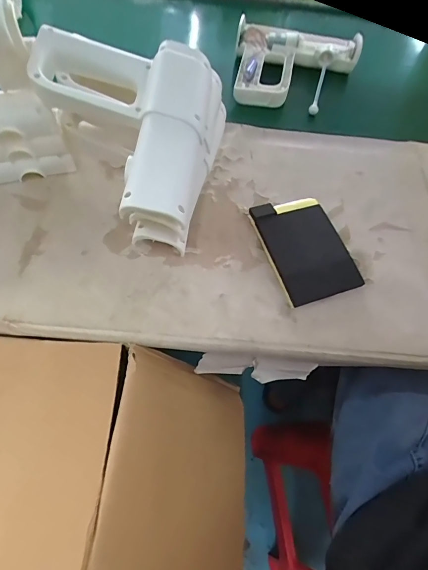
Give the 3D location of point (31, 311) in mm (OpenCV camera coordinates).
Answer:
(-190, 28, 356)

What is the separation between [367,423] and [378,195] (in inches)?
12.12

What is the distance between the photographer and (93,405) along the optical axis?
33.8 cm

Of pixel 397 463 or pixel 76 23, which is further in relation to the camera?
pixel 76 23

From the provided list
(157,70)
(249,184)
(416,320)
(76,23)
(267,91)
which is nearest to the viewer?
(157,70)

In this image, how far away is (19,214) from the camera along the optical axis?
1.336 feet

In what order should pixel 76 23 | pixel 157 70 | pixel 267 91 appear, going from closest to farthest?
pixel 157 70 < pixel 267 91 < pixel 76 23

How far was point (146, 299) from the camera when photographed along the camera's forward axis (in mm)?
380

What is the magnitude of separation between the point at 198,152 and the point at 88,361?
0.25 metres

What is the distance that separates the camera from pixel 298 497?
2.939ft

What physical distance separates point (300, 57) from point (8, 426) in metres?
0.69

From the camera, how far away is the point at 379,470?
0.41 m

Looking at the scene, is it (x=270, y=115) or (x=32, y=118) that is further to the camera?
(x=270, y=115)

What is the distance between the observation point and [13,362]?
35.3cm

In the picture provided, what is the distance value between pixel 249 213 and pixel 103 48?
0.24 m

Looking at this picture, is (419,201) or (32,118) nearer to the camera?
(32,118)

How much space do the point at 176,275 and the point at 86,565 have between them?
273 mm

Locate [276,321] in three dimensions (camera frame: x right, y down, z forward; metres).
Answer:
(0.070, 0.040, 0.380)

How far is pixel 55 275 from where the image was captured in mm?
375

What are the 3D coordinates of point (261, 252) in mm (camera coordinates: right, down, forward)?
(58, -40, 417)

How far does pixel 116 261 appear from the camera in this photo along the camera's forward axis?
15.67 inches

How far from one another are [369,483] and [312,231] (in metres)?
0.31

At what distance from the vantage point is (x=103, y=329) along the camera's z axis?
361 mm
